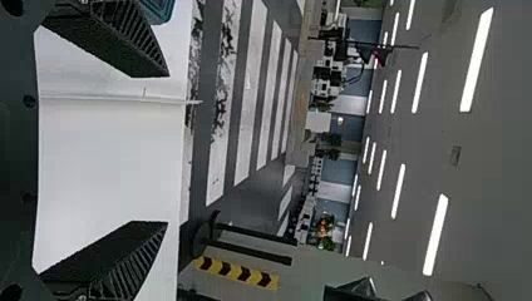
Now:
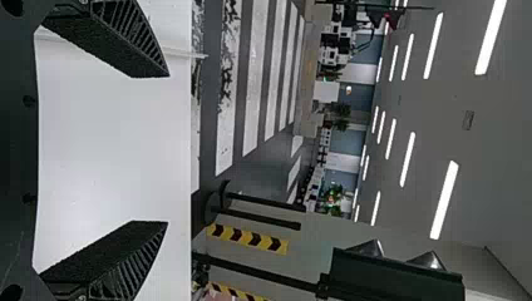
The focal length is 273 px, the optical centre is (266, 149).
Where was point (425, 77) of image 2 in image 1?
[414, 111]
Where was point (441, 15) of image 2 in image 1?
[426, 54]
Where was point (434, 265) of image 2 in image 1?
out of view
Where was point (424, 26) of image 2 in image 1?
[411, 63]
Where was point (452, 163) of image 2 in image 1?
[442, 197]
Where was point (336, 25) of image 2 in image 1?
[328, 59]
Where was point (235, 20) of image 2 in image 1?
[231, 54]
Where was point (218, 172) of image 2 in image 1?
[209, 202]
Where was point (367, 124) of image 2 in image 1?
[358, 154]
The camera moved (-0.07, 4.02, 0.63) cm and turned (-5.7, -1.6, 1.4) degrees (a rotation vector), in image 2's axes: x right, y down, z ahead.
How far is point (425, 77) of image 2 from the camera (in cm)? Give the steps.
Match in image 1: (414, 111)
Lens distortion: small
Without the rotation = (414, 111) rotated by (5.7, 1.6, -1.4) degrees = (426, 78)
Shift in x = 426 - 425 = 1 px, too small to triangulate
Depth by eye ~ 569.7 cm
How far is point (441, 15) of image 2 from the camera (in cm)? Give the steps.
Match in image 1: (426, 54)
Lens distortion: small
Without the rotation = (426, 54) rotated by (5.7, 1.6, -1.4) degrees = (441, 16)
Shift in y = 16 - 15 = 1 px, too small to triangulate
Depth by eye ~ 531.2 cm
